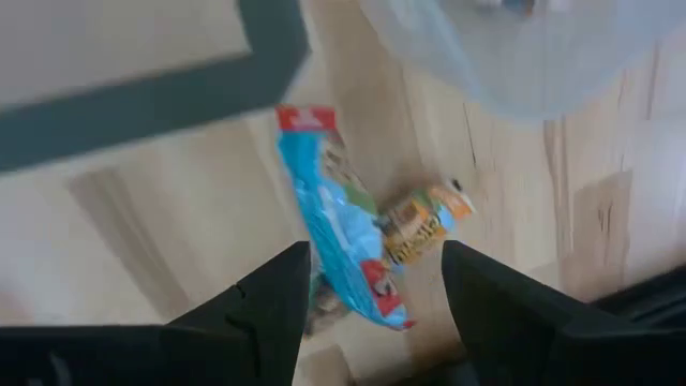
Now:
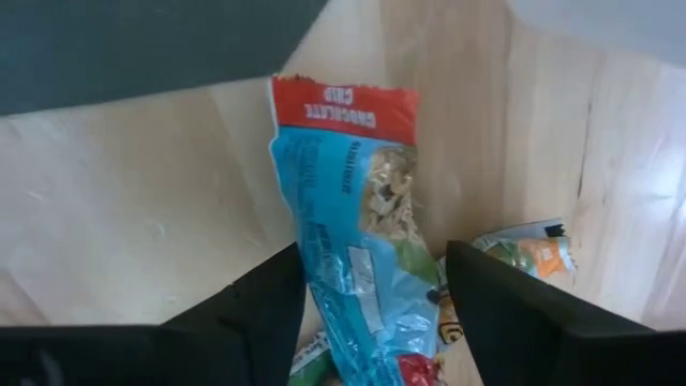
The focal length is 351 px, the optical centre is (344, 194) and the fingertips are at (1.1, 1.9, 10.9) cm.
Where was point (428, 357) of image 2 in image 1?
[379, 261]
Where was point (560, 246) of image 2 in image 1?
[463, 196]
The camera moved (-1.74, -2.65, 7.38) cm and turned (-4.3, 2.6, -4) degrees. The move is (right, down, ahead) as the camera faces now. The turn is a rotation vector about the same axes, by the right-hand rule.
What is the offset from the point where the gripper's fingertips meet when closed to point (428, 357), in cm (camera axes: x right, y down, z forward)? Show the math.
Match in image 1: (379, 261)
Lens distortion: small
Without the rotation = (379, 261) rotated by (4.3, -2.6, 4) degrees = (359, 236)
Parallax in y = 236 − 357 = -121 px
Pixels from centre = 236 − 194 = 42 px
Depth = (focal length × move down − pixels from centre × move ahead) ÷ parallax = (351 × (-2.65) − 42 × 7.38) ÷ (-121) = (-930.15 − 309.96) ÷ (-121) = -1240.11 ÷ (-121) = 10.2 cm
Right of the camera = (x − centre x) × depth ÷ focal length = (428 − 344) × 10.2 ÷ 351 = 2.4 cm
Down from the camera = (y − centre y) × depth ÷ focal length = (357 − 194) × 10.2 ÷ 351 = 4.7 cm
From the fingertips = (right, down, depth) − fingertips = (2.4, 4.7, 10.2) − (1.1, 1.9, 10.9) = (1.3, 2.8, -0.7) cm
Is that point where the fingertips would close? no
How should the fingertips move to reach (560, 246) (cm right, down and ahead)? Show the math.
Match in image 1: (463, 196)
Lens distortion: small
Without the rotation = (463, 196) rotated by (4.3, -2.6, 4) degrees = (446, 177)
Parallax in x = 446 − 560 = -114 px
Pixels from centre = 446 − 344 = 102 px
Depth = (focal length × move right − pixels from centre × move ahead) ÷ parallax = (351 × (-1.74) − 102 × 7.38) ÷ (-114) = (-610.74 − 752.76) ÷ (-114) = -1363.5 ÷ (-114) = 12.0 cm
Right of the camera = (x − centre x) × depth ÷ focal length = (560 − 344) × 12.0 ÷ 351 = 7.4 cm
Down from the camera = (y − centre y) × depth ÷ focal length = (246 − 194) × 12.0 ÷ 351 = 1.8 cm
From the fingertips = (right, down, depth) − fingertips = (7.4, 1.8, 12.0) − (1.1, 1.9, 10.9) = (6.3, -0.1, 1.1) cm
Is that point where the fingertips would close? no
